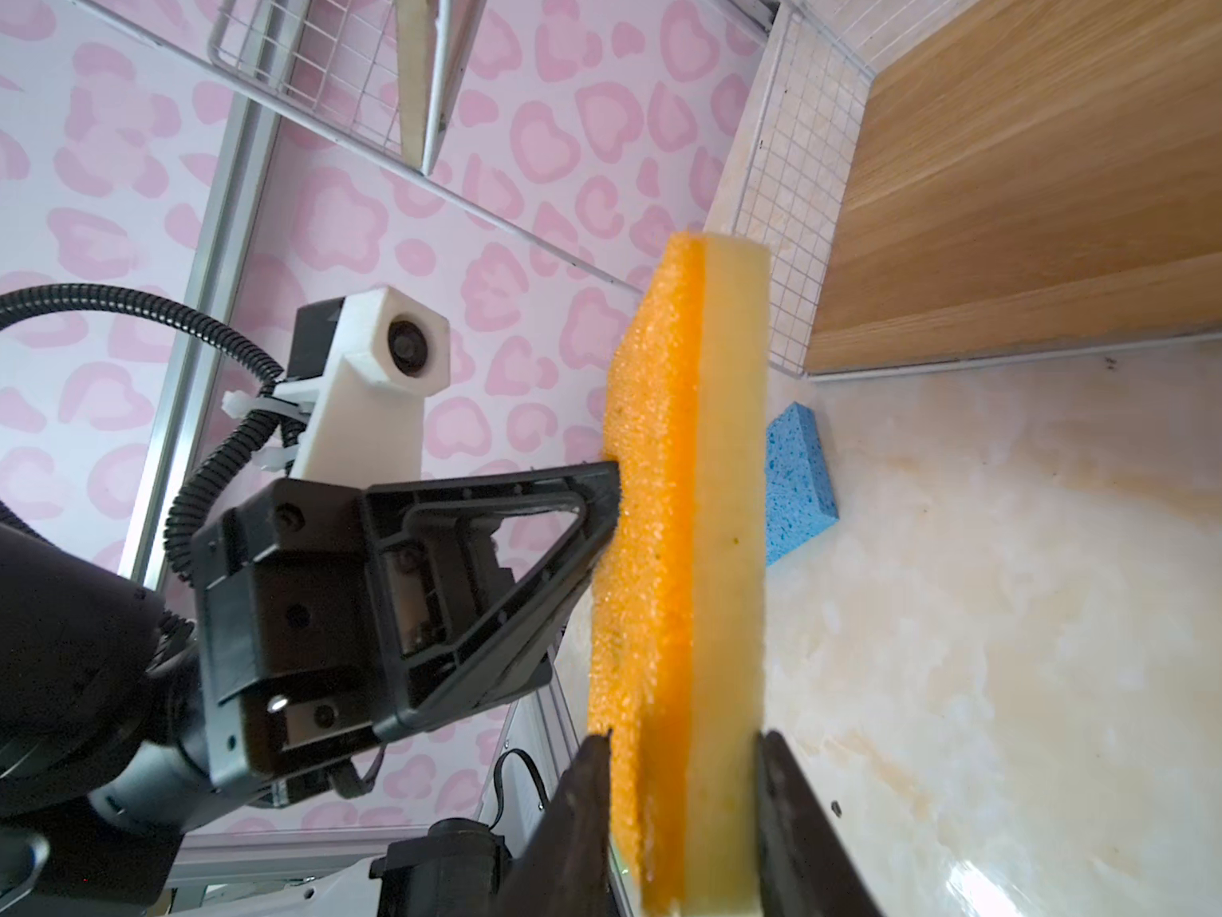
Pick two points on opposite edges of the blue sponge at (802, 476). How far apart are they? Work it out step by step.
True span ≈ 8.0 cm
Edges: (802, 405), (802, 543)
Apparent span = 543 - 405 = 138 px
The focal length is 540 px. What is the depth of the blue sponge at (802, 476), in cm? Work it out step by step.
Distance = focal length × true span / apparent span = 540 × 8.0 / 138 = 31.3 cm
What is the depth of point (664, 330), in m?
0.108
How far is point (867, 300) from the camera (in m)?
0.304
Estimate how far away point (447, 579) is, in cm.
15.9
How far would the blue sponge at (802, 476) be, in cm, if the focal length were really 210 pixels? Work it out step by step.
Distance = focal length × true span / apparent span = 210 × 8.0 / 138 = 12.2 cm
